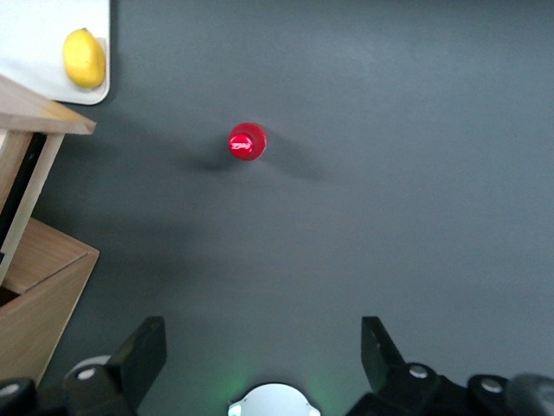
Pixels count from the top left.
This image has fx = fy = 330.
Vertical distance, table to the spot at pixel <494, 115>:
0.0 centimeters
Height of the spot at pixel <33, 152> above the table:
21.3 centimeters
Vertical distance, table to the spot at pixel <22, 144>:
23.2 centimeters
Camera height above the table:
57.7 centimeters
